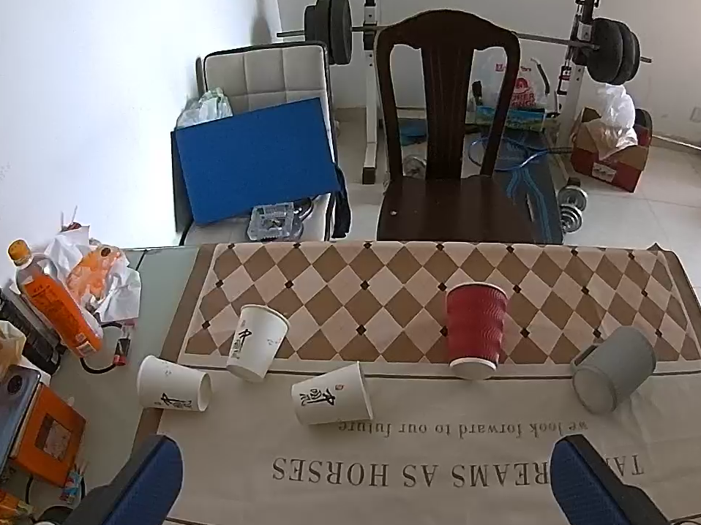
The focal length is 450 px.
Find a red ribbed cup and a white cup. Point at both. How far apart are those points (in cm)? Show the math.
Red ribbed cup: pixel (475, 328), depth ≈ 57.4 cm
White cup: pixel (333, 394), depth ≈ 52.7 cm
Gap across the image ≈ 19.8 cm
Depth gap = 57.4 − 52.7 = 4.7 cm
Distance = √(gap across the image² + depth gap²) = √(19.8² + 4.7²) = 20.4 cm
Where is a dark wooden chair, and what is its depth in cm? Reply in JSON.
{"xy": [452, 140], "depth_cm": 130.8}
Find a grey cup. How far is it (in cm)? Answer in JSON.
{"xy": [613, 368], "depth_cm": 50.4}
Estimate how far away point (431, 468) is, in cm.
52.4
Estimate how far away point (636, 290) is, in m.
0.676
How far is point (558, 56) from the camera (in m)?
1.944
